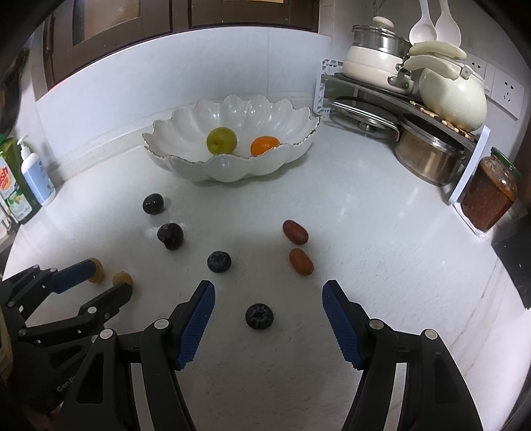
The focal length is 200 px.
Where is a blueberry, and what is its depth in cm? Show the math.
Location: (260, 316)
Edge pixels: (246, 323), (272, 310)
Apparent size = sqrt((272 - 246)^2 + (323 - 310)^2) = 29 px
True size: about 2.2 cm
Distance = focal length * true size / apparent size = 200 * 2.2 / 29 = 15.2 cm
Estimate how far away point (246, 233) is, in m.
0.220
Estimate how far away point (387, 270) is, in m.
0.189
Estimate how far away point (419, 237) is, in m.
0.219
